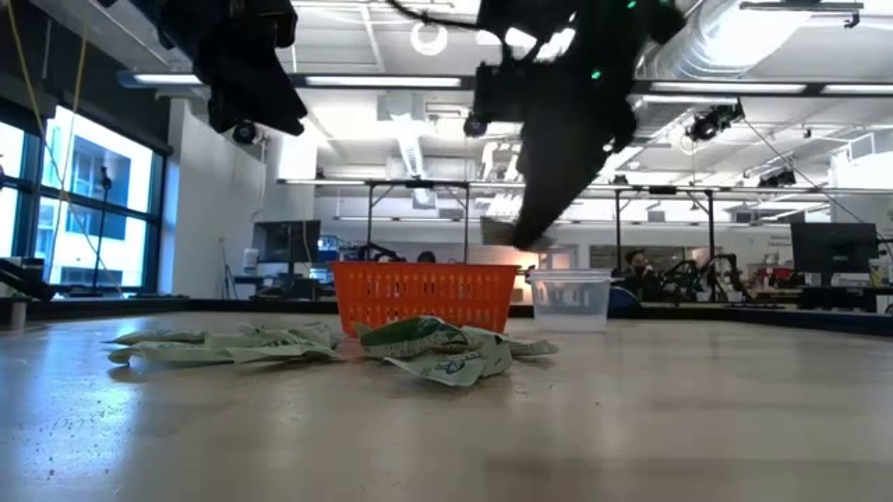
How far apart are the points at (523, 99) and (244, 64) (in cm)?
23.2
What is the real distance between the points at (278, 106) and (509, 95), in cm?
23.0
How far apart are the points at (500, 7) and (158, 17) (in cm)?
29.1
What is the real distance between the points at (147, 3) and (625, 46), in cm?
39.7
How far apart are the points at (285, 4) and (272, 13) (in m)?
0.01
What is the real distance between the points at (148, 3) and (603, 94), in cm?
38.6
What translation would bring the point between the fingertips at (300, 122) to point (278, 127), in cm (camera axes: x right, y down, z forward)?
-2.4, 0.2, 1.1
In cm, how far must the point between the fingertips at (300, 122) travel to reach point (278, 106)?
3.7
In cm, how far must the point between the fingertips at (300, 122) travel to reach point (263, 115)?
4.0
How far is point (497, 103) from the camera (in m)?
0.34
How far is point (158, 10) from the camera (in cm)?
38.2
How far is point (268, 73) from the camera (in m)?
0.39
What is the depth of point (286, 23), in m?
0.45
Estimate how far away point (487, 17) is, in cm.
36.2
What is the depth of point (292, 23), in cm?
45.0
